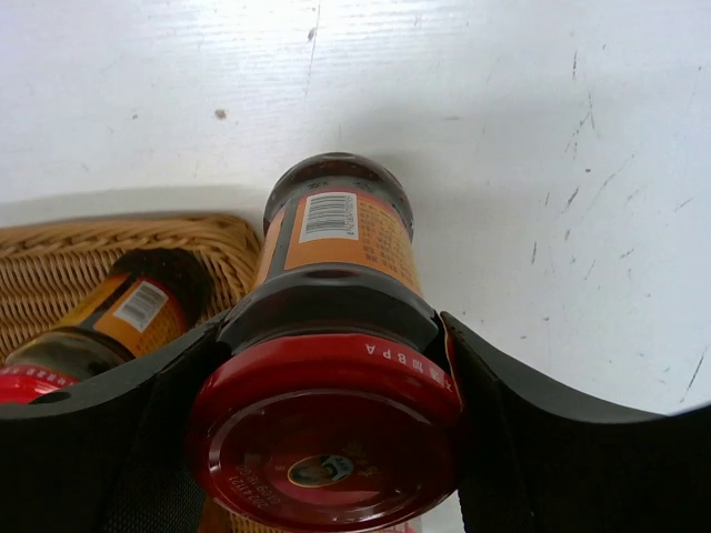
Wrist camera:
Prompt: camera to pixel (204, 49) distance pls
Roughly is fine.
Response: 10 in from the camera.

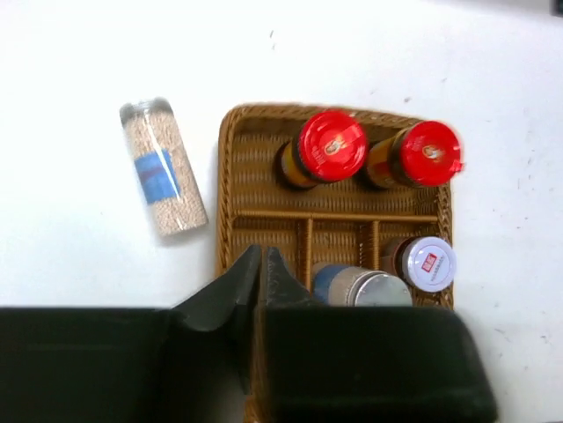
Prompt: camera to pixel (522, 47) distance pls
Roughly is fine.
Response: 22 in from the camera.

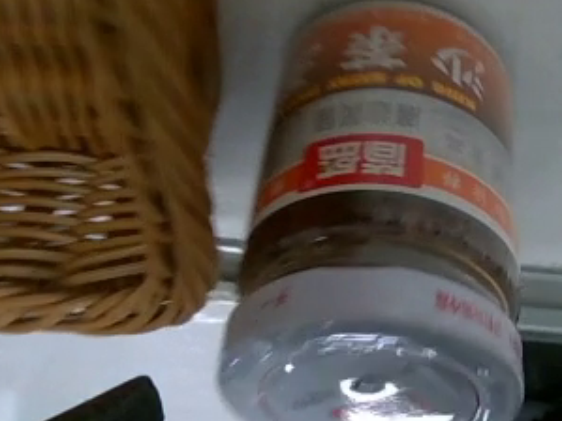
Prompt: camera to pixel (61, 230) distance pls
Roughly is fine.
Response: 8 in from the camera.

